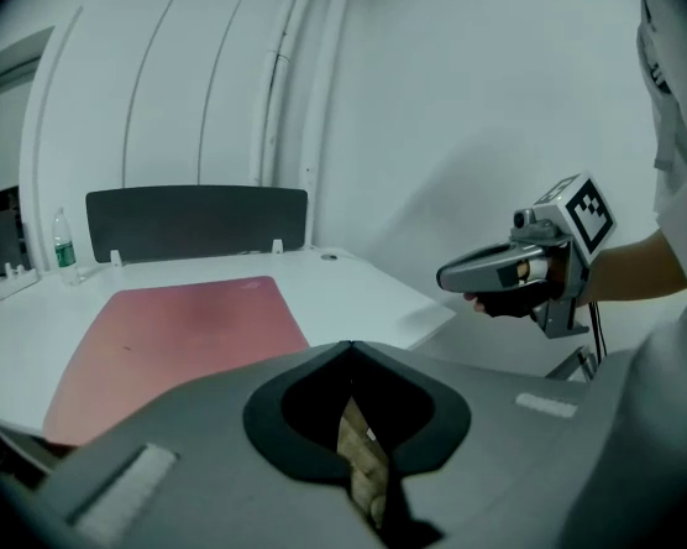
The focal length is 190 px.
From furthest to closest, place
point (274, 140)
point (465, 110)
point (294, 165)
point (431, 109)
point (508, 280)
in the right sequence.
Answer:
point (294, 165)
point (274, 140)
point (431, 109)
point (465, 110)
point (508, 280)

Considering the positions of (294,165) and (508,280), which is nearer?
(508,280)

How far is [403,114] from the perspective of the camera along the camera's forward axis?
526 millimetres

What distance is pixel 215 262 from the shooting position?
0.554 meters

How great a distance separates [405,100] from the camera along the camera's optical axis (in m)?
0.502

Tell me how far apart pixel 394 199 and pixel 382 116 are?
0.368 m

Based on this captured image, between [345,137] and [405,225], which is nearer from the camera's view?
[405,225]

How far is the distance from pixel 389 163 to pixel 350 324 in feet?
1.964

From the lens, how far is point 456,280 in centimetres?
17.0

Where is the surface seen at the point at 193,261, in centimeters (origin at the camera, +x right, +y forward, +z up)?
(-50.7, 53.4, 3.4)

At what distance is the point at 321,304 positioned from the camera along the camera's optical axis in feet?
1.427

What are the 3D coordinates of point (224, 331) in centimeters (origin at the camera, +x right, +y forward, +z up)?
(-21.6, 30.4, -10.8)

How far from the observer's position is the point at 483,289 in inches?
6.16

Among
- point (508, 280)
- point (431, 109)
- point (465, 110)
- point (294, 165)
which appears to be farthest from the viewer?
point (294, 165)

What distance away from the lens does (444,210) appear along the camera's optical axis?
0.509 metres

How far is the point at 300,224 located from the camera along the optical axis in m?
0.708

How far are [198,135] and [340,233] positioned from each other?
73.8cm

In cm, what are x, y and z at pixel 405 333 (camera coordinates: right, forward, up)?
(12.6, 36.5, -12.2)

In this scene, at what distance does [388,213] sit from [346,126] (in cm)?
49.6

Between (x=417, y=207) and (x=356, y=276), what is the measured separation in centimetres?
31.1

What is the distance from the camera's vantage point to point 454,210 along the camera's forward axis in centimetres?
48.6

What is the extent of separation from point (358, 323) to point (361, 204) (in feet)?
1.836
